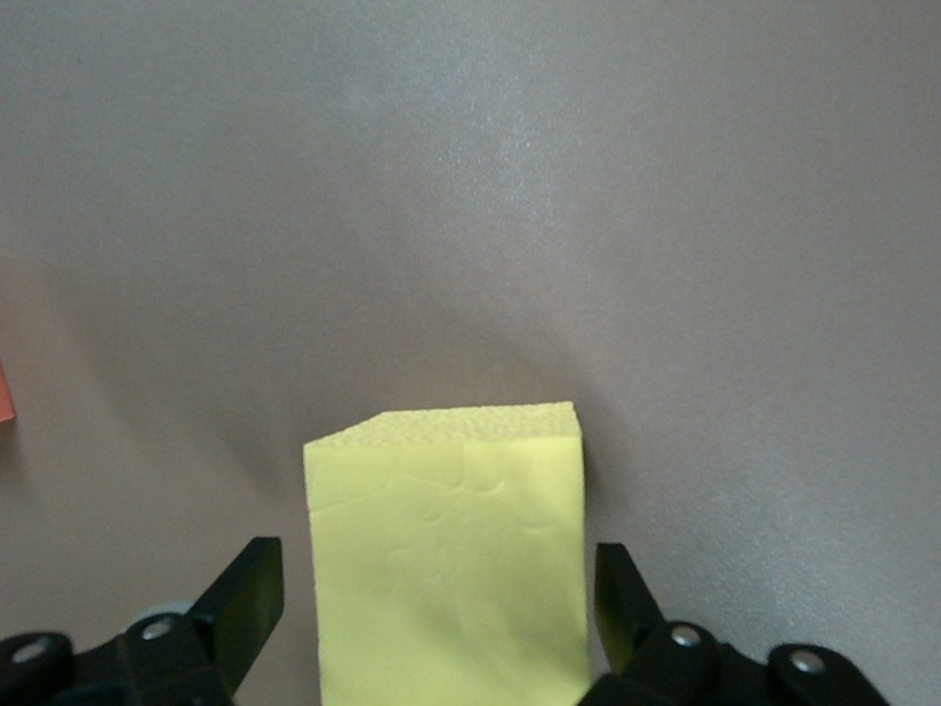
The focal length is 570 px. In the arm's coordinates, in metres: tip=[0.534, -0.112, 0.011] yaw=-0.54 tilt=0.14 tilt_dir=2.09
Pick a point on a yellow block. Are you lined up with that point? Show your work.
Yellow block: pixel (449, 511)
Going straight down, the gripper lands at: (439, 574)
Gap right in the image: about 0.010 m
Gap up in the image: about 0.032 m
Image right, in the arm's axes = (cos(yaw), sin(yaw)) = (cos(-0.54), sin(-0.54)) = (0.858, -0.514)
Image up, in the arm's axes = (-sin(yaw), cos(yaw)) = (0.514, 0.858)
Move = gap right * image right + gap up * image up = 0.010 * (0.858, -0.514) + 0.032 * (0.514, 0.858) = (0.025, 0.022) m
New position = tip + move = (0.534, -0.112) + (0.025, 0.022) = (0.559, -0.090) m
Length of the move = sqrt(0.025^2 + 0.022^2) = 0.033 m
Lined up (within 0.02 m)? 0.033 >= 0.02, so no
